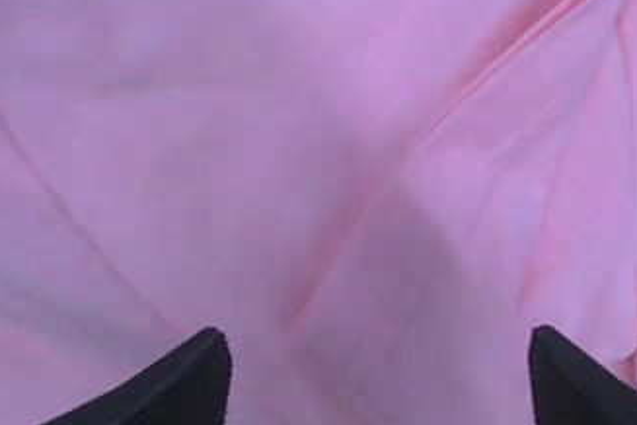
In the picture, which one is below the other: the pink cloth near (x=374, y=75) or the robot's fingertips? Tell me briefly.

The robot's fingertips appear below the pink cloth near (x=374, y=75) in the picture.

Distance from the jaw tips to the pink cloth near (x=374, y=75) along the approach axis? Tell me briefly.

Roughly 3.0 inches ahead of the tips.

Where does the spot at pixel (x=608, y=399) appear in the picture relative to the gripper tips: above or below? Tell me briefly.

The spot at pixel (x=608, y=399) appears below the gripper tips in the picture.

